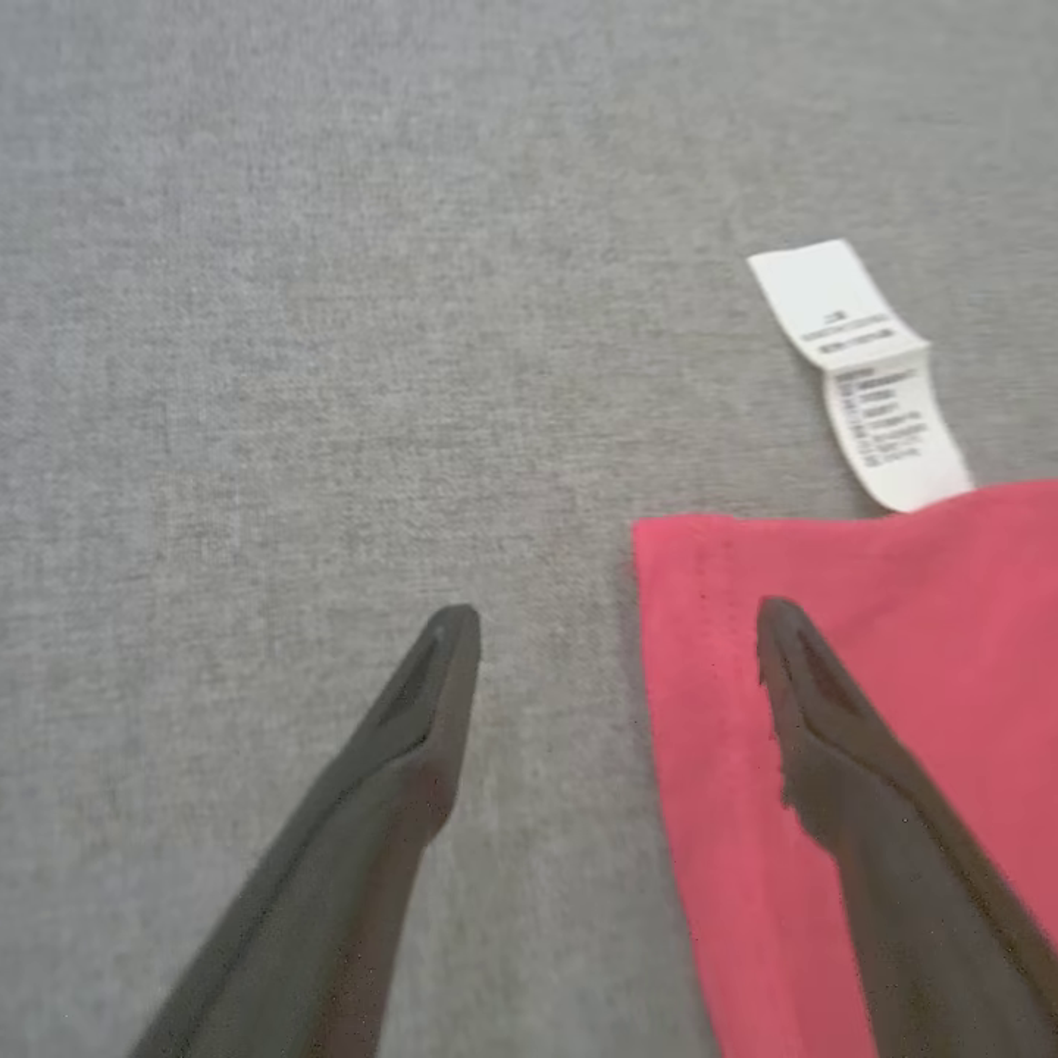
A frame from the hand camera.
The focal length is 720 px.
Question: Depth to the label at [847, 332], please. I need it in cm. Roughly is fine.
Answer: About 15 cm.

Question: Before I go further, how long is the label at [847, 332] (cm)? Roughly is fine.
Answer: About 6 cm.

